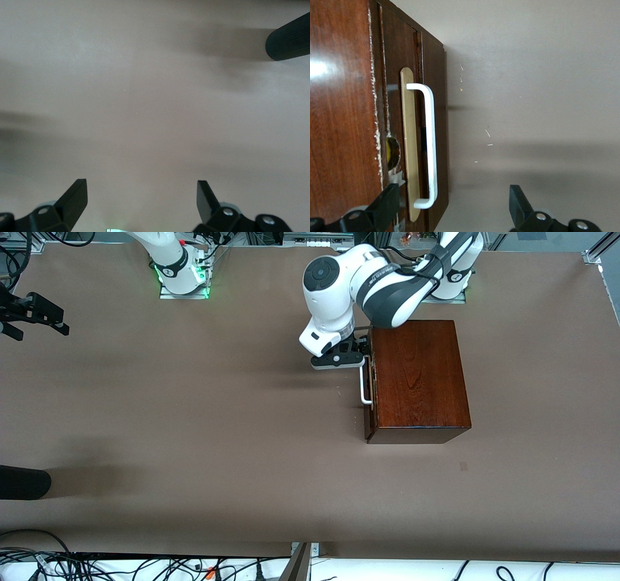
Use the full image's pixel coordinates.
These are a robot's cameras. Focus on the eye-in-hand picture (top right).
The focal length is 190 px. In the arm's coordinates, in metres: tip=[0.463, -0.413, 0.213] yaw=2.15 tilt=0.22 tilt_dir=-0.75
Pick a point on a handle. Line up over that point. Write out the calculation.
Handle: at (428, 145)
Going straight down, the gripper lands at: (485, 133)
Error right in the picture ≈ -0.051 m
Error up in the picture ≈ 0.018 m, after correcting for the viewing angle (in raw pixels, the point is below the landing spot)
Picture right, in the arm's axes = (cos(yaw), sin(yaw)) = (cos(2.15), sin(2.15)) = (-0.547, 0.837)
Picture up, in the arm's axes = (-sin(yaw), cos(yaw)) = (-0.837, -0.547)
Move = error right × picture right + error up × picture up = -0.051 × (-0.547, 0.837) + 0.018 × (-0.837, -0.547) = (0.013, -0.053) m
Goal = tip + move = (0.463, -0.413) + (0.013, -0.053) = (0.476, -0.466) m
Length of the move = √(0.013² + (-0.053)²) = 0.055 m
Lined up before the move (within 0.02 m)? 0.055 ≥ 0.02, so no
